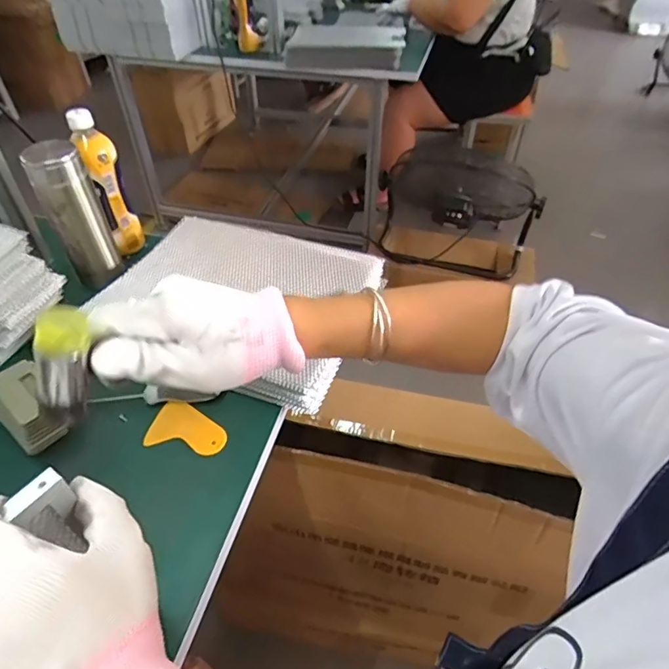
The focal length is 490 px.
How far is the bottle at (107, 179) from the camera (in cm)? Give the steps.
Endpoints: (77, 107), (139, 250)
Actual size ≈ 23.3 cm
Size in the image = √((139 - 77)² + (250 - 107)²) = 156 px
Depth = focal length · actual size / size in the image = 490 · 23.3 / 156 = 73.2 cm
